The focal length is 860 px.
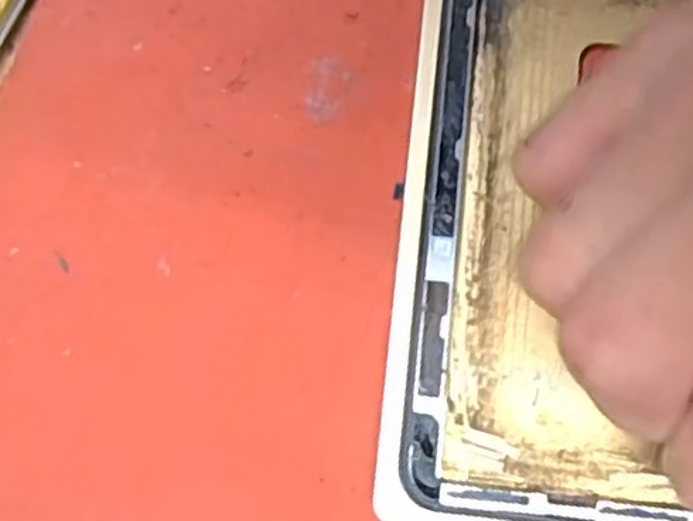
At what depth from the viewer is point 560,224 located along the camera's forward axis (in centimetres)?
15.9

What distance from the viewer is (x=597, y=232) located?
154 millimetres

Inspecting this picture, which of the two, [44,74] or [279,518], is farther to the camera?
[44,74]

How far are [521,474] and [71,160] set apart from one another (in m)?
0.131

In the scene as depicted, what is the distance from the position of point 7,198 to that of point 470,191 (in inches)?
4.48

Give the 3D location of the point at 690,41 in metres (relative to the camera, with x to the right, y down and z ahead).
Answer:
(0.066, -0.042, 0.162)

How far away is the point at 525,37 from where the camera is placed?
0.704 feet

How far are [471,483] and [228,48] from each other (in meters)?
0.122

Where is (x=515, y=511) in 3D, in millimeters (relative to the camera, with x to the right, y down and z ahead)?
(37, 54, 186)

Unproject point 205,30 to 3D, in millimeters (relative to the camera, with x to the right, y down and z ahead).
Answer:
(-36, -60, 220)

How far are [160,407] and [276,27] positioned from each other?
0.327 ft

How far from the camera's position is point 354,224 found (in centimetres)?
20.8

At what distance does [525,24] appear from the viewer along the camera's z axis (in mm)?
215

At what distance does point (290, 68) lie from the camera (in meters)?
0.218

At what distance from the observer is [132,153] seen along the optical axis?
0.700ft

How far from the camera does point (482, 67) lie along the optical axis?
8.37 inches

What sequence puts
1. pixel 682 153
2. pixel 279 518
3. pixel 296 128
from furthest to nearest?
pixel 296 128 → pixel 279 518 → pixel 682 153

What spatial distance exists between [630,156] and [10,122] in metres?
0.151

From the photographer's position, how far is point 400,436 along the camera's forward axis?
0.191m

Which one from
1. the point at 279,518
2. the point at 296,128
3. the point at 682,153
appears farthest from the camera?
the point at 296,128

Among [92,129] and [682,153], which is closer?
[682,153]

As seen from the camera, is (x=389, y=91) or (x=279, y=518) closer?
(x=279, y=518)

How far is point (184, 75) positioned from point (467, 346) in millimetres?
98
